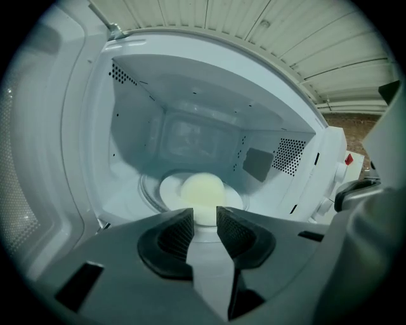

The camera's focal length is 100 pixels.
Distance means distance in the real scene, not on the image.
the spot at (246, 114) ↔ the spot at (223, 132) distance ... 0.14 m
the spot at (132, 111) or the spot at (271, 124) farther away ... the spot at (271, 124)
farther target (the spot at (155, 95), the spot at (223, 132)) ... the spot at (223, 132)
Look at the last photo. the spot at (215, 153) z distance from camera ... 0.34 m
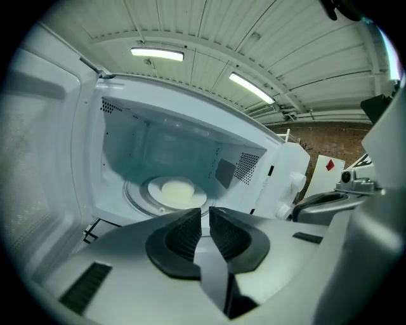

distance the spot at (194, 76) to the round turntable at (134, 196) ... 3.22 m
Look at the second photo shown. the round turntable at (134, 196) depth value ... 0.16 m
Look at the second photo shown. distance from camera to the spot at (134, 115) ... 0.19 m
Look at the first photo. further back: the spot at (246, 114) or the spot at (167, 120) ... the spot at (167, 120)
